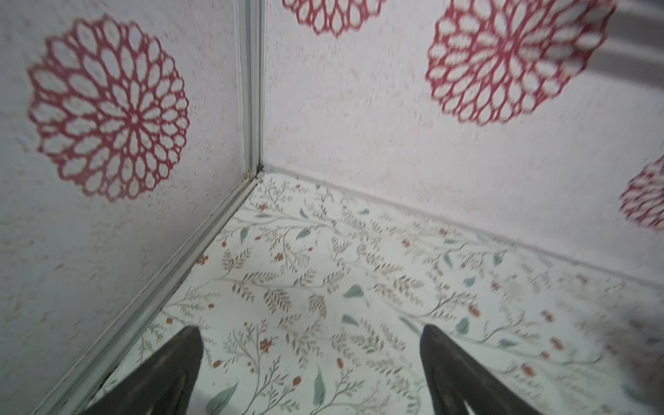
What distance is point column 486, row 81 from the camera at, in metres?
0.348 metres

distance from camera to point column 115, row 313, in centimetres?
28.4 centimetres

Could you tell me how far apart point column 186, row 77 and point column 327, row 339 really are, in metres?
0.353 metres

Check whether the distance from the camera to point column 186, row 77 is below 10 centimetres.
no

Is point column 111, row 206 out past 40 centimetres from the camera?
no

